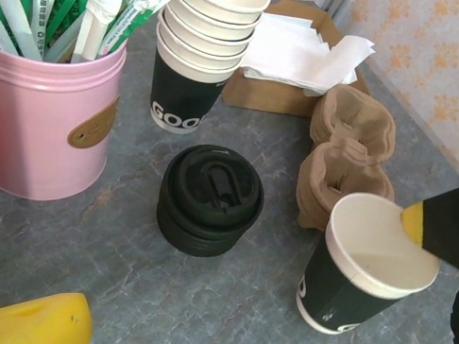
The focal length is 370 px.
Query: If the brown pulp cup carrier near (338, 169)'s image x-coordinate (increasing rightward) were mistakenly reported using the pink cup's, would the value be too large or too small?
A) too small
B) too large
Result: A) too small
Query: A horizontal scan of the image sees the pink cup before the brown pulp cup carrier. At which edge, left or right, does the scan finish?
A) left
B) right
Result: B) right
